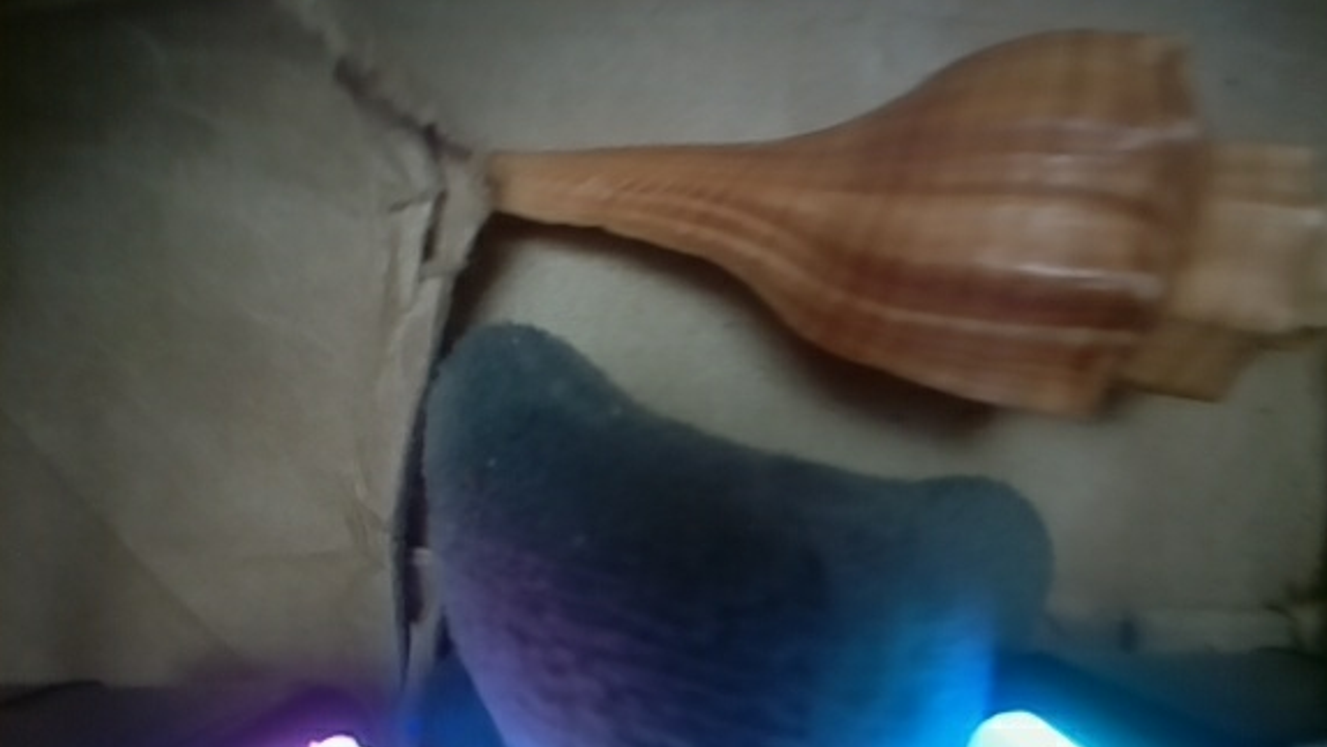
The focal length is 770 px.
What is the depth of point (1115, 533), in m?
0.080
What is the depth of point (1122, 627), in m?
0.080
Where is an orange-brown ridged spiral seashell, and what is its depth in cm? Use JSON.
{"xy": [965, 218], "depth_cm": 5.3}
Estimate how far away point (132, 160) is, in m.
0.073
